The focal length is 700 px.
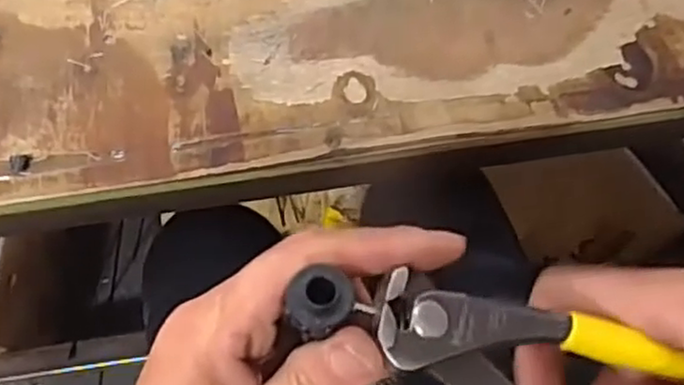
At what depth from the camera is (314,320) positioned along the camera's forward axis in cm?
19.8

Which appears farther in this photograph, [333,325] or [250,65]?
[250,65]

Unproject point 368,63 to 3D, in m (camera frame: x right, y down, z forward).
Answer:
(0.016, -0.081, 0.438)

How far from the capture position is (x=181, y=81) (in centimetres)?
43.2

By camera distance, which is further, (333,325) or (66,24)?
(66,24)

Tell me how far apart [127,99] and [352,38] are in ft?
0.477

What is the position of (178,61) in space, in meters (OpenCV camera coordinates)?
(-0.103, -0.082, 0.436)

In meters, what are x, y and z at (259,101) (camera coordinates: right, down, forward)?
(-0.051, -0.055, 0.425)

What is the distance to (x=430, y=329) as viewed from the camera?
0.652ft

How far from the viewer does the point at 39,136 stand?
419mm

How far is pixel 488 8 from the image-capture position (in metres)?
0.446

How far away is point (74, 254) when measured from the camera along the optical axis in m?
0.955

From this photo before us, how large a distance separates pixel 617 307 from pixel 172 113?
0.287m

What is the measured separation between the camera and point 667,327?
0.710 ft

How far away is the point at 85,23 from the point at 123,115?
7.5 cm

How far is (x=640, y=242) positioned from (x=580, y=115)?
728 mm

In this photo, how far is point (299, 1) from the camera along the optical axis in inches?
17.84

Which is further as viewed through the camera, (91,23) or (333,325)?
(91,23)

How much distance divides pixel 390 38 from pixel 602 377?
0.262m

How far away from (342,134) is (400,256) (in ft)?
0.718

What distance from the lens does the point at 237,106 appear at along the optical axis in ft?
1.392
